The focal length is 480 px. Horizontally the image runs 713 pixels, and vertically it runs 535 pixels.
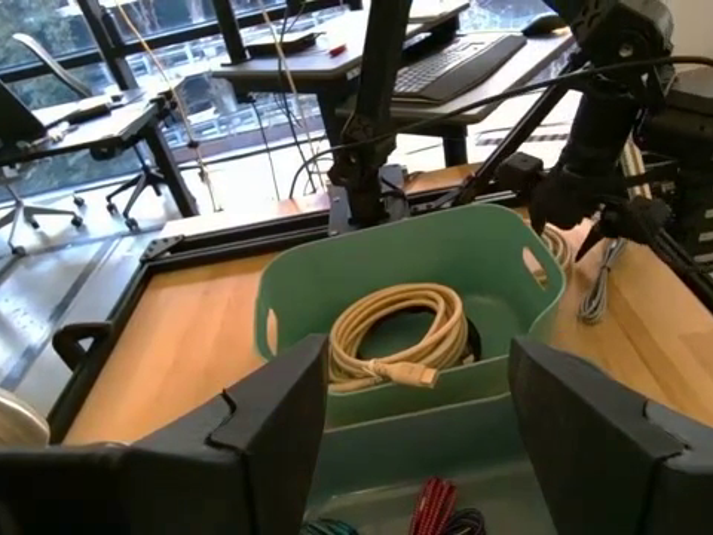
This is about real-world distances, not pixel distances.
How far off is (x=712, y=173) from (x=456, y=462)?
2.011 ft

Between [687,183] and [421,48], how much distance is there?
2.744ft

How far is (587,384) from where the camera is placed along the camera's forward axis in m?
0.077

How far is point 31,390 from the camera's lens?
2.056 metres

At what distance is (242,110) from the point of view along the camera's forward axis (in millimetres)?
3421

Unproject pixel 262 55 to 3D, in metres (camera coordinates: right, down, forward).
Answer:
(-0.256, -0.576, 1.318)

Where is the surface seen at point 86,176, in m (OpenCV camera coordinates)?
(-1.991, -0.675, 3.606)

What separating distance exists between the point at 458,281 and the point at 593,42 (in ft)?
0.885

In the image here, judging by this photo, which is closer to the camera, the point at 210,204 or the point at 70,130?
the point at 70,130

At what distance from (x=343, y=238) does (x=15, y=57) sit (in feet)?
12.185

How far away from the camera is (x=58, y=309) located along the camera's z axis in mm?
2542

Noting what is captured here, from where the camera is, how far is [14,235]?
3296 millimetres

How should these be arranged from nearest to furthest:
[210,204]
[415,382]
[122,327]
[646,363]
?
[415,382], [646,363], [122,327], [210,204]

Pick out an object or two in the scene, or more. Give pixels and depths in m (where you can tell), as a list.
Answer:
- teal bin (397, 269): 0.536 m
- coiled white cable (395, 335)

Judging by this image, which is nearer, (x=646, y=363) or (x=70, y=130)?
(x=646, y=363)

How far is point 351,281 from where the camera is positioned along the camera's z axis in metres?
0.541

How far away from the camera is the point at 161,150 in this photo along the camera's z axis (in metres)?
2.305

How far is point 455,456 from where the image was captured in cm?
40.1
